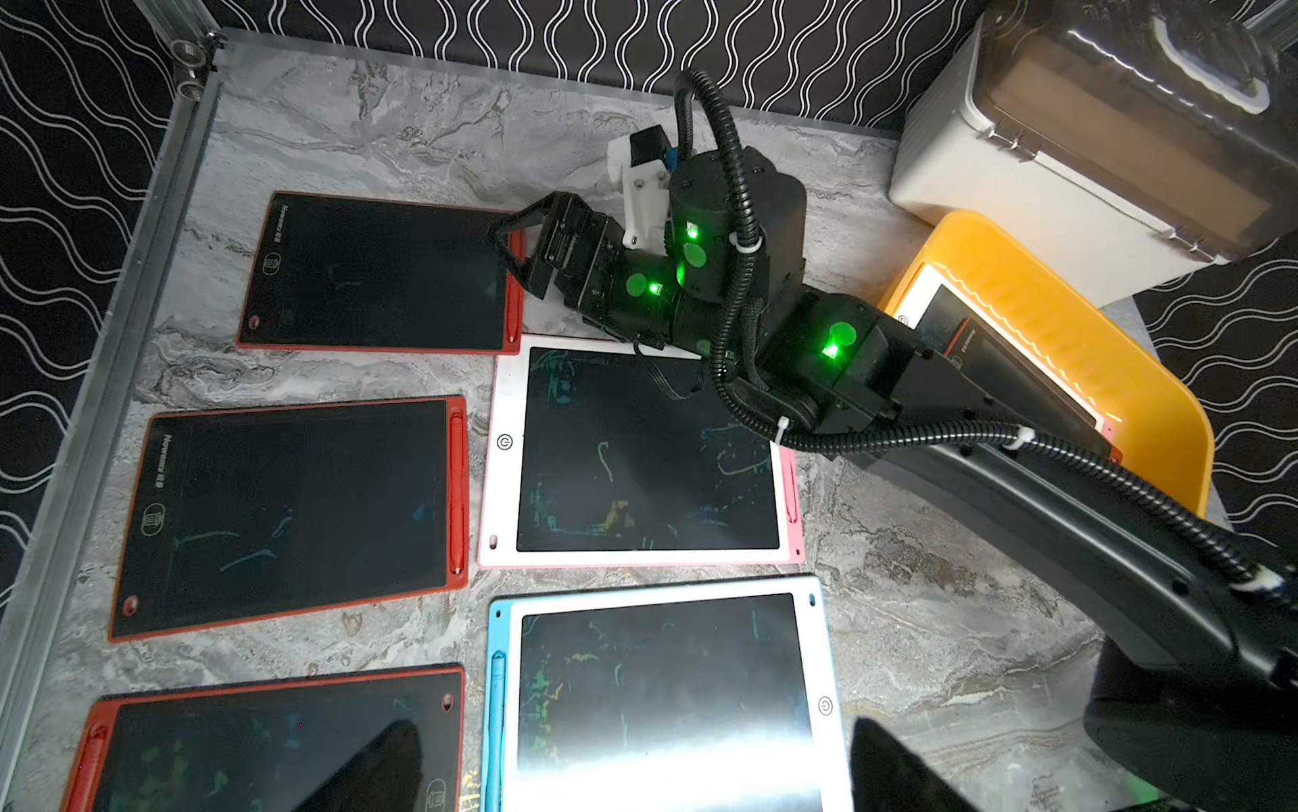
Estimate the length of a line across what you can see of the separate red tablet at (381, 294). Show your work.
Actual size ≈ 14.2 cm
Edge pixels: (378, 350), (388, 201)
Apparent size = √((388 − 378)² + (350 − 201)²) = 149 px
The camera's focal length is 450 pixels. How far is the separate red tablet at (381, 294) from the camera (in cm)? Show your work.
Distance = focal length × actual size ÷ apparent size = 450 × 14.2 ÷ 149 = 42.9 cm
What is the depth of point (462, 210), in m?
0.446
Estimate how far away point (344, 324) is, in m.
0.396
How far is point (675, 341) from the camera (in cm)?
30.1
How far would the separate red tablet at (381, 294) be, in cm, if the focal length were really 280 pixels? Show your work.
Distance = focal length × actual size ÷ apparent size = 280 × 14.2 ÷ 149 = 26.7 cm
